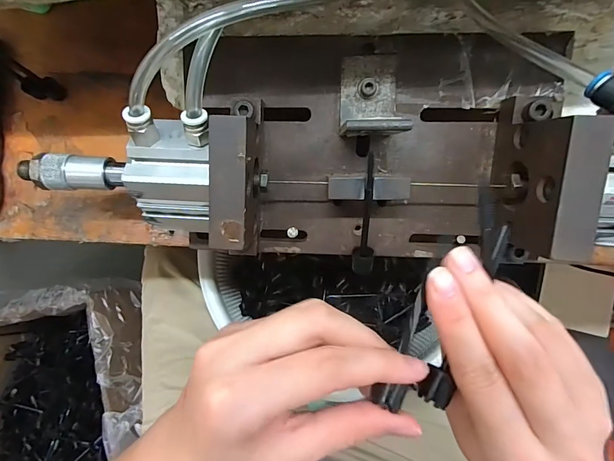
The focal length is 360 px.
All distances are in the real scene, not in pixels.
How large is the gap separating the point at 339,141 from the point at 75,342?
74.8 cm

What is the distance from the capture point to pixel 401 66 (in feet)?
0.780

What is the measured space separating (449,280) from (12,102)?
0.368 meters

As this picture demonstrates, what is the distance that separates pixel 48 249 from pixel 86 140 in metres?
1.063

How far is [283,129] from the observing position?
247mm

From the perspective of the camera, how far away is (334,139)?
24.9 cm

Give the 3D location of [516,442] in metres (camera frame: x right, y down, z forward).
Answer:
(0.084, 0.085, 0.152)

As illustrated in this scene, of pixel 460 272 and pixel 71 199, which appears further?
pixel 71 199

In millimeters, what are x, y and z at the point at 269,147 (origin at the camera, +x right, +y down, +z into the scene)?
(-27, -58, 249)

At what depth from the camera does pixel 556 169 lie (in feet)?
0.619

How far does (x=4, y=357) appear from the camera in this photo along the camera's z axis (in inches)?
25.92

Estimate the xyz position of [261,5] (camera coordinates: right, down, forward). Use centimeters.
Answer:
(-2.3, -11.1, 17.5)

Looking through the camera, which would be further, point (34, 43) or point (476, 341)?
point (34, 43)

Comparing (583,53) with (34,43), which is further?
(34,43)

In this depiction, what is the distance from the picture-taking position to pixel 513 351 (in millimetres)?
152

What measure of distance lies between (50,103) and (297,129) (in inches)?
8.80

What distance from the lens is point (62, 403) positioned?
0.628 metres

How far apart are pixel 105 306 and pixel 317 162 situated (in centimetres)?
46.7

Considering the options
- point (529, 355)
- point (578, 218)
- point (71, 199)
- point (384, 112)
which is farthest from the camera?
point (71, 199)

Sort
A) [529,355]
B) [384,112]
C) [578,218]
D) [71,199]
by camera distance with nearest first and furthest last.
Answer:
[529,355] < [578,218] < [384,112] < [71,199]

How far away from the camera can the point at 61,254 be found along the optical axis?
1.143 meters

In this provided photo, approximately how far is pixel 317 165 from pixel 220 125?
8.8cm

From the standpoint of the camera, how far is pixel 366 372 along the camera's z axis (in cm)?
14.5
